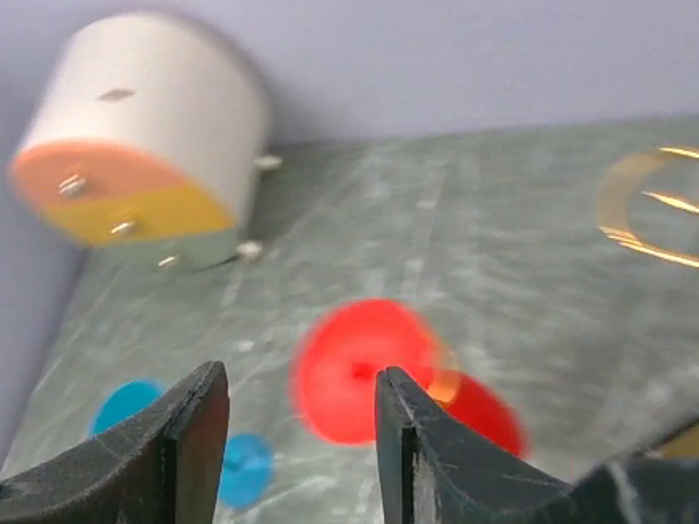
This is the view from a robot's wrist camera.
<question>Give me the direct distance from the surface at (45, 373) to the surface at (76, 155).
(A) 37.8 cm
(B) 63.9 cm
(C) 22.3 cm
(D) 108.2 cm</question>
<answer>(A) 37.8 cm</answer>
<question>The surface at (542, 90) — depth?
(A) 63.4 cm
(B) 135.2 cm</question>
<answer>(A) 63.4 cm</answer>
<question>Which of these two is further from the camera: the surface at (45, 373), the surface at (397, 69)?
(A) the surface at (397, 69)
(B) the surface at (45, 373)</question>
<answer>(B) the surface at (45, 373)</answer>
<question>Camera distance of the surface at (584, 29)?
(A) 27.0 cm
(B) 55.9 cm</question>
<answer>(B) 55.9 cm</answer>
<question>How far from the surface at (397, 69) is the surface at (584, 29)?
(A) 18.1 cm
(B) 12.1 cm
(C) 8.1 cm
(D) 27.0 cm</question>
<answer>(A) 18.1 cm</answer>
